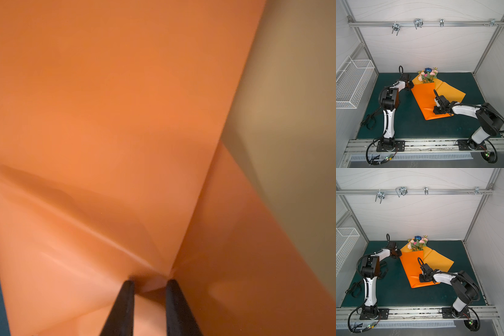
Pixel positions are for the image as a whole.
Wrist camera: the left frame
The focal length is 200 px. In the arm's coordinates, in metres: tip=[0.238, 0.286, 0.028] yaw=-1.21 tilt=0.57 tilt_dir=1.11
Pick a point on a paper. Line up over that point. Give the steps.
Paper: at (100, 124)
Going straight down, the gripper lands at: (149, 284)
Gap right in the picture: about -0.016 m
Gap up in the picture: about 0.071 m
Picture right, in the arm's axes = (cos(yaw), sin(yaw)) = (cos(-1.21), sin(-1.21)) = (0.353, -0.936)
Picture up, in the arm's axes = (-sin(yaw), cos(yaw)) = (0.936, 0.353)
Move = gap right * picture right + gap up * picture up = -0.016 * (0.353, -0.936) + 0.071 * (0.936, 0.353) = (0.061, 0.040) m
New position = tip + move = (0.238, 0.286) + (0.061, 0.040) = (0.299, 0.326) m
Distance to move = sqrt(0.061^2 + 0.040^2) = 0.073 m
Lined up before moving (within 0.02 m)? 0.073 >= 0.02, so no
